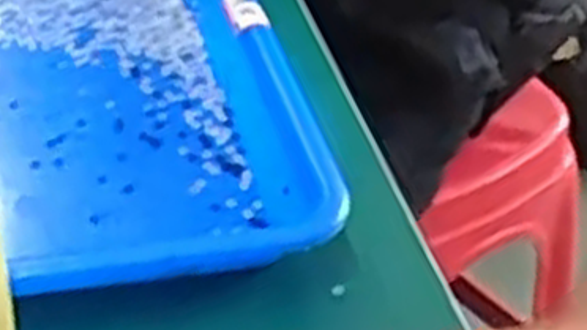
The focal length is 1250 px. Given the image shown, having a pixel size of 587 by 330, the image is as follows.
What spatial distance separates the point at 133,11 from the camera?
569 mm

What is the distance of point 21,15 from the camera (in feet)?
1.82

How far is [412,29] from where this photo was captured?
80.3 cm

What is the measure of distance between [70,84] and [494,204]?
0.54m

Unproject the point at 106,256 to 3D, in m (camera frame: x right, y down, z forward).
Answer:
(-0.062, 0.030, 0.408)

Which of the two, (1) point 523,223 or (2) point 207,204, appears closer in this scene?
(2) point 207,204

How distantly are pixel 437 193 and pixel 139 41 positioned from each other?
0.44 m

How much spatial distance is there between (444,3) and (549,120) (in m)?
0.25

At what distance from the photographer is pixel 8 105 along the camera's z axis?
501 millimetres

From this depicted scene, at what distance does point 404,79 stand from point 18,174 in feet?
1.31

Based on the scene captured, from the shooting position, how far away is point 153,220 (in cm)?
45.0

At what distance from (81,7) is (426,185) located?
0.40 meters

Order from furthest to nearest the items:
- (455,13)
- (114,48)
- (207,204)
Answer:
(455,13), (114,48), (207,204)

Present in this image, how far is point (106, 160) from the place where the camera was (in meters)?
0.48

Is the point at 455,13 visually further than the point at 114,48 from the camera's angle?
Yes

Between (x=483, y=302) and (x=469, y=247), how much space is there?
0.07m

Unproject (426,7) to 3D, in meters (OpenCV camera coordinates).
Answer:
(0.084, -0.101, 0.802)

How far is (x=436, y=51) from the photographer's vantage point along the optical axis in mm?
819

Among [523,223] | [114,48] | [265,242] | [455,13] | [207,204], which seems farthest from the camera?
[523,223]

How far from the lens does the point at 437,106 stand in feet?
2.78

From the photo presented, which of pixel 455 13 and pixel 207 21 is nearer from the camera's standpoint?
pixel 207 21

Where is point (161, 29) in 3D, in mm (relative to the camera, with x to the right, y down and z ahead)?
(-60, -61, 560)

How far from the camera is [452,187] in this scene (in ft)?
3.13
